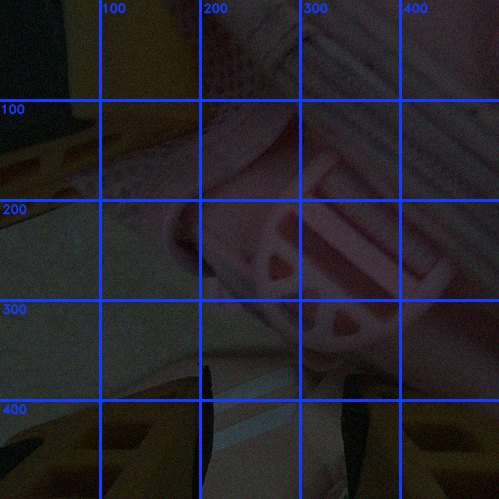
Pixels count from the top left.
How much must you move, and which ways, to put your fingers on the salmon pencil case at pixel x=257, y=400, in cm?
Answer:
The move is 1.0 cm to the left, 7.3 cm down and 6.6 cm forward.
